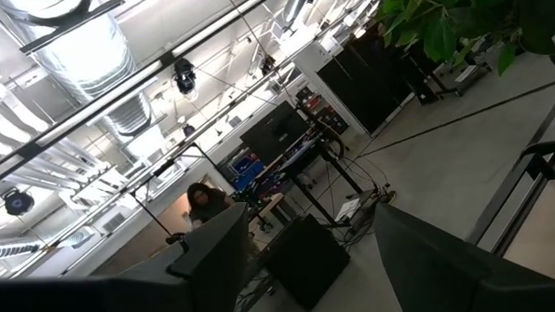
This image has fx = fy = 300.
What's the distance to the point at (30, 11) from the camera position in meters? Just the number.
1.67

What's the distance to the point at (114, 232) from the camera position in meters? Just the number.
4.20

What's the distance to the point at (82, 265) from the camera position in meters? Just the number.
4.10

